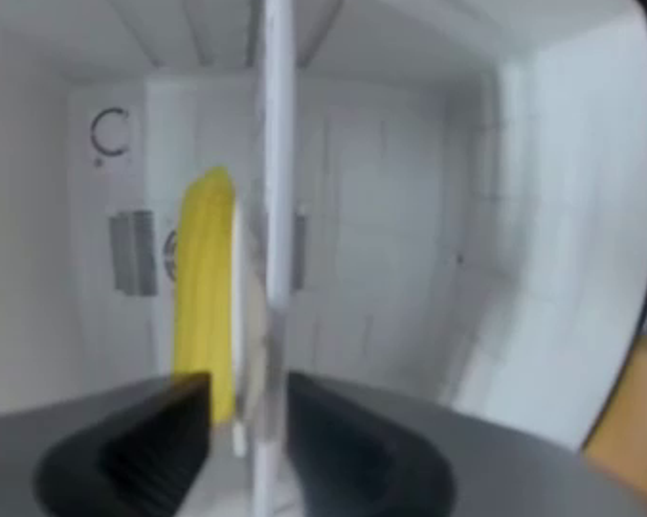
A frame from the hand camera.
Q1. If you measured from the camera, would the corn seen at (203, 282) or the point at (320, 92) be closer?
A1. corn seen at (203, 282)

Q2. I need to know: is the point at (450, 6) over 6.7 cm from the camera?
A2. Yes

Q3. Of the point at (351, 142) and the point at (2, 67), which has the smaller depth?
A3. point at (2, 67)

Q4. Give me the range from the camera to the point at (81, 297). Answer in centimeters. A rough figure will do. Leave out the unit.
A4. 22

